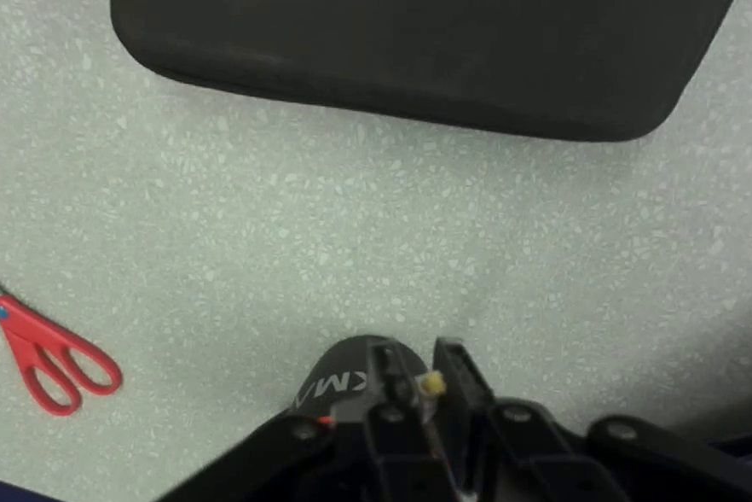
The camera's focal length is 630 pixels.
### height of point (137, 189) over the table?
0.0 centimeters

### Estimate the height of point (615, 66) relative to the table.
5.0 centimeters

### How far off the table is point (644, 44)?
4.9 centimeters

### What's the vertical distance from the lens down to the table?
31.1 centimeters

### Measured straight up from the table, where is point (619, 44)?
5.0 centimeters

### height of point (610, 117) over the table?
5.1 centimeters

